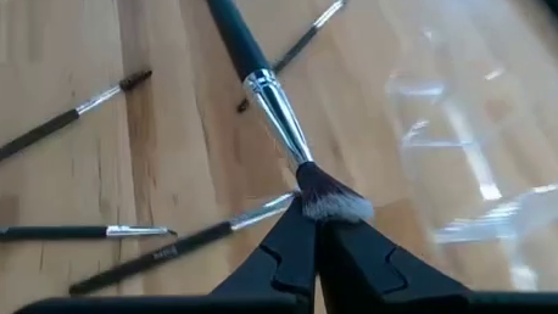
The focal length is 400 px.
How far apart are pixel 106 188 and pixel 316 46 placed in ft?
0.60

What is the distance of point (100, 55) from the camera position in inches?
10.30

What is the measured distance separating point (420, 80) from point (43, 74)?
26.9 cm

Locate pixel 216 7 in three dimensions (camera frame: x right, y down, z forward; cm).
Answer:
(-2.6, -6.3, 16.5)

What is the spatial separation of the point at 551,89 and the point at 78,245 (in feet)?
1.25

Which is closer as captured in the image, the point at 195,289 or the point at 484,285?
the point at 195,289

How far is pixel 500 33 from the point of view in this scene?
36.1 cm

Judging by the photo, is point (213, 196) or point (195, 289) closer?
point (195, 289)

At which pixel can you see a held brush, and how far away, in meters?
(274, 107), 0.126 meters

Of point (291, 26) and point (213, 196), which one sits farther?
point (291, 26)

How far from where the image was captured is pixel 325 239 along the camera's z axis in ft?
0.29

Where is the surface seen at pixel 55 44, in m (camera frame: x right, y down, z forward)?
(-0.148, -0.075, 0.259)

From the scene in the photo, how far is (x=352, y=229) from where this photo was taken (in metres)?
0.08

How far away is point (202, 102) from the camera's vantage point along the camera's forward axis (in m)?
0.26

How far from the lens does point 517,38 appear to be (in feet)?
1.19

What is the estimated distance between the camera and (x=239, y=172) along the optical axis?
24.2cm

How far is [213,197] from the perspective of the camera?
0.23 m

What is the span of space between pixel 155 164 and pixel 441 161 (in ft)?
0.63
